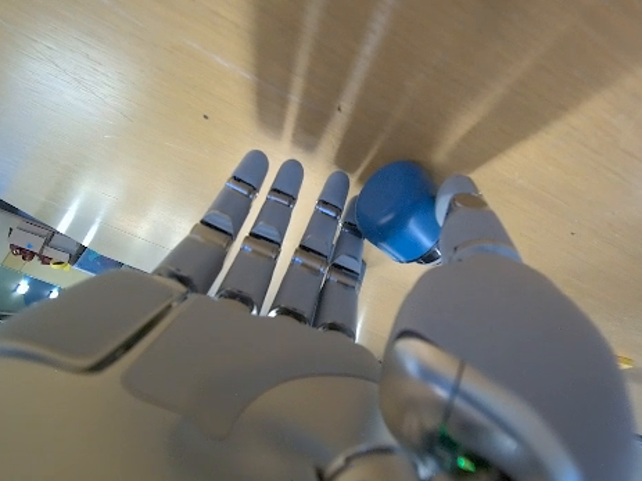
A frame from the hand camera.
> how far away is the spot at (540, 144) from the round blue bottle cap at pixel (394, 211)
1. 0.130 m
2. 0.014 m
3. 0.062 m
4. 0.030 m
3
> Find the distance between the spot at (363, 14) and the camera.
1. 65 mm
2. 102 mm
2
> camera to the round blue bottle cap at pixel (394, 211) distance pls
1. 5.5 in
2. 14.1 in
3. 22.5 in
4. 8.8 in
1
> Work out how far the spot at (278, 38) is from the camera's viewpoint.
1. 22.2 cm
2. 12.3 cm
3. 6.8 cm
2
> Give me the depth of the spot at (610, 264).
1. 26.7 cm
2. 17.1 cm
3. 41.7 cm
2
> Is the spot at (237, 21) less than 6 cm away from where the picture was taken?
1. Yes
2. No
2
